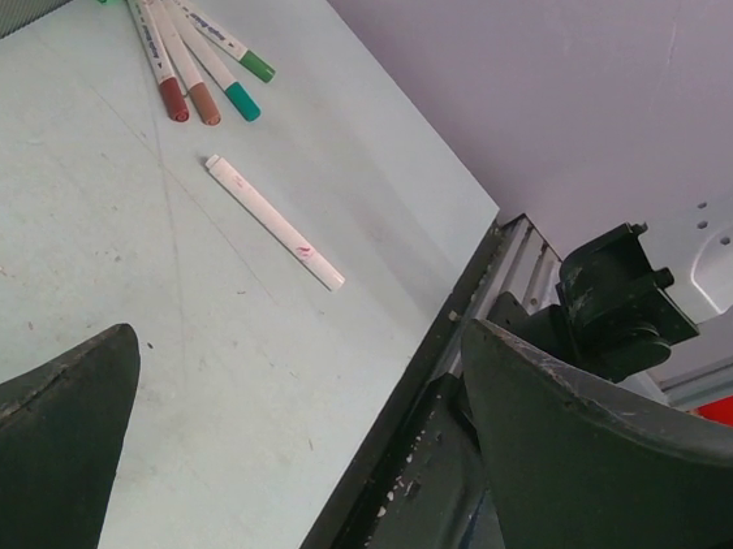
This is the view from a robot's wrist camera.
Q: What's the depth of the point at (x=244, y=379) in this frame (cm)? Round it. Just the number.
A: 30
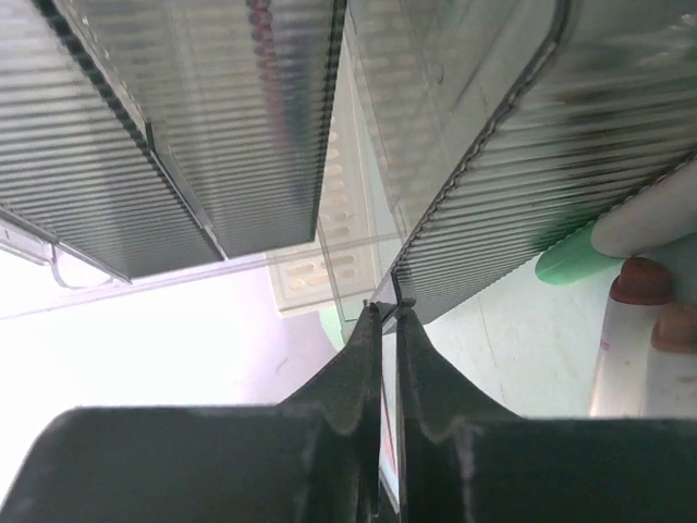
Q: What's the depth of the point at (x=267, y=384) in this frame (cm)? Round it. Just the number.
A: 94
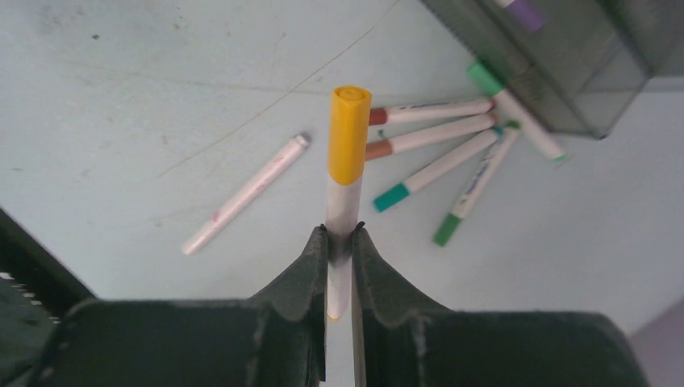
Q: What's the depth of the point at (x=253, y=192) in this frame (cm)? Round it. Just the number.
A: 26
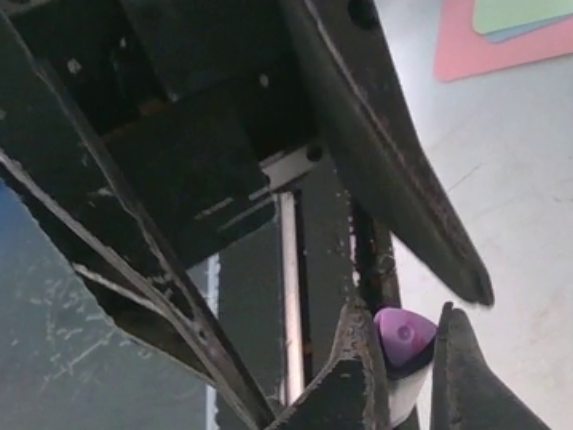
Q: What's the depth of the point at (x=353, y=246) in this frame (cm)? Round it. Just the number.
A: 47
